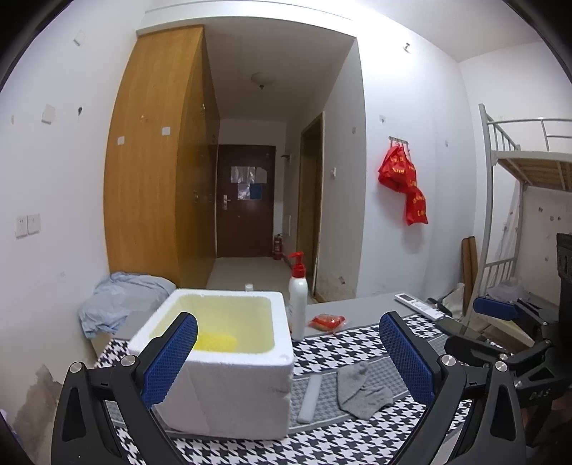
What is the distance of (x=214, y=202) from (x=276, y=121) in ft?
6.230

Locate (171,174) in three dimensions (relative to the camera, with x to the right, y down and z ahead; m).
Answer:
(-0.746, -0.478, 1.208)

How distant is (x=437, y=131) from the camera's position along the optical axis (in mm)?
1459

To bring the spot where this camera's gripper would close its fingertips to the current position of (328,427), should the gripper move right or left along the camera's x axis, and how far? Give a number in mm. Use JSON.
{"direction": "right", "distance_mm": 60}

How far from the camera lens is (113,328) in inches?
32.15

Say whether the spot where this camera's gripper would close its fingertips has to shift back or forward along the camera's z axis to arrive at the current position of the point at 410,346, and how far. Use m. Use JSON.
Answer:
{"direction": "back", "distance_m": 0.054}

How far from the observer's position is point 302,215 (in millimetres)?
2936

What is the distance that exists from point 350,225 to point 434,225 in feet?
2.659

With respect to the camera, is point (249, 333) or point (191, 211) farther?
point (191, 211)

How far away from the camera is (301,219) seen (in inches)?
116.03

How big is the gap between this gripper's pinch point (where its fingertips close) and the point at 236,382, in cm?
12.0

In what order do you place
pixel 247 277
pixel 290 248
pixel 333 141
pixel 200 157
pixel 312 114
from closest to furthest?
pixel 333 141 < pixel 200 157 < pixel 312 114 < pixel 247 277 < pixel 290 248

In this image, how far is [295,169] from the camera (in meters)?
3.092

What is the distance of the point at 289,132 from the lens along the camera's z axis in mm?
3445

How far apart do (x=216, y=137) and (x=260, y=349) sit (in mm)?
3618

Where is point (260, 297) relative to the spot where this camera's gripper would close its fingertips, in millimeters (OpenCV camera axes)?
(-41, 40, 201)

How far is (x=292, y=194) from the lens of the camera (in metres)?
3.308

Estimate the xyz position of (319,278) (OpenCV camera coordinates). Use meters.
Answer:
(0.333, 0.308, 2.295)

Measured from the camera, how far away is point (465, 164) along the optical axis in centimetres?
161.2

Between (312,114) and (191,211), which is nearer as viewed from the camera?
(191,211)

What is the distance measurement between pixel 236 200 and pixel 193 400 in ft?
12.453

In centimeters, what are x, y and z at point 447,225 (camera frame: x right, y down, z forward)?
(151.8, -21.8, 168.1)

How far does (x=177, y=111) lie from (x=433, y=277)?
2506 mm

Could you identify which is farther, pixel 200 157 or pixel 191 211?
pixel 200 157

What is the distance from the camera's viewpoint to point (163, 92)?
1045 mm

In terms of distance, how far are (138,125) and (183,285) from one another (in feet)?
3.946

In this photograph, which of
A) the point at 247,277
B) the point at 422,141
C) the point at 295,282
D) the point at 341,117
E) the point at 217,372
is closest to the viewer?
the point at 217,372
